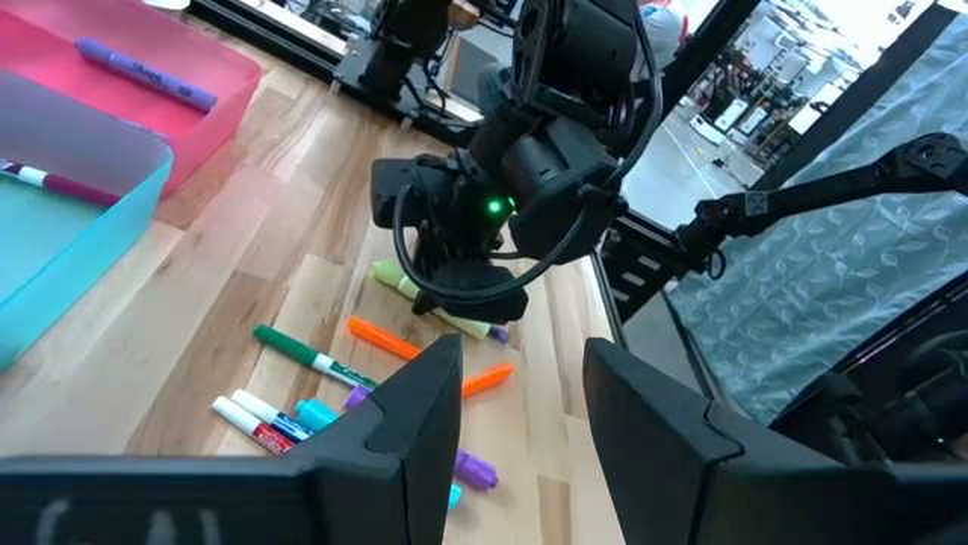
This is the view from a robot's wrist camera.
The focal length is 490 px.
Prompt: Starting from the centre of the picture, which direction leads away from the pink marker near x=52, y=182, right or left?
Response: Right.

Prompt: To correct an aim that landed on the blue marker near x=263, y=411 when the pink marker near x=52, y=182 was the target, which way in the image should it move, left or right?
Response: Left.

